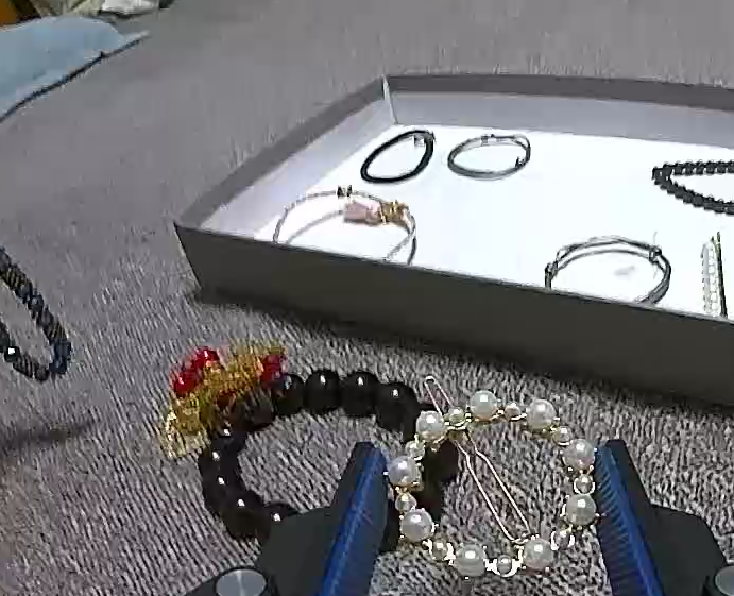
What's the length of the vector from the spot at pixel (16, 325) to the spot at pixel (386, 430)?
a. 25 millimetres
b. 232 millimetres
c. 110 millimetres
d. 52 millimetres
b. 232 millimetres
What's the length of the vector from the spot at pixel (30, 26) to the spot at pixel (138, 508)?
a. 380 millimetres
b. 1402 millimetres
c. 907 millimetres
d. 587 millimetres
c. 907 millimetres
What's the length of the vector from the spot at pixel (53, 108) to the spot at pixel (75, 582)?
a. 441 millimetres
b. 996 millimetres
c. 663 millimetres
c. 663 millimetres
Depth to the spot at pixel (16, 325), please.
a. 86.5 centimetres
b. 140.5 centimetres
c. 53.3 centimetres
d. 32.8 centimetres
d. 32.8 centimetres
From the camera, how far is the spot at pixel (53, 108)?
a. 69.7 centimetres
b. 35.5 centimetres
a. 69.7 centimetres
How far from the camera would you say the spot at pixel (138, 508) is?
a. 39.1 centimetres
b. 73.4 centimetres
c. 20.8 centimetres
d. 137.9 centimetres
c. 20.8 centimetres
